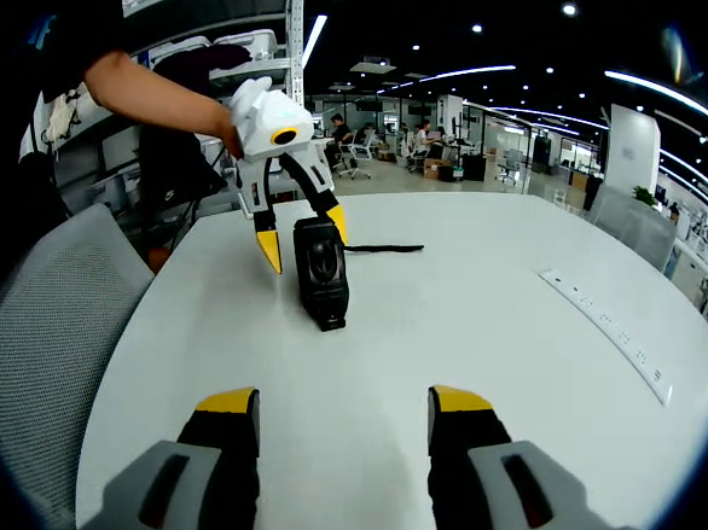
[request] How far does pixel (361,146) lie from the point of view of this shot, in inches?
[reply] It's roughly 178.9 inches from the lens.
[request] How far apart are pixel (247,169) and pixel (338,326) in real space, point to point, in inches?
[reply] Close to 7.6 inches.
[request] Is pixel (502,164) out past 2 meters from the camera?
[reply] Yes
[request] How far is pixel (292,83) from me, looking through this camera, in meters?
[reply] 0.804 meters, roughly.
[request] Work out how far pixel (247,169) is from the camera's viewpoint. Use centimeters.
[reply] It's 24.9 centimeters away.
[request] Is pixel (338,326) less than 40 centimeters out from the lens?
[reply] Yes
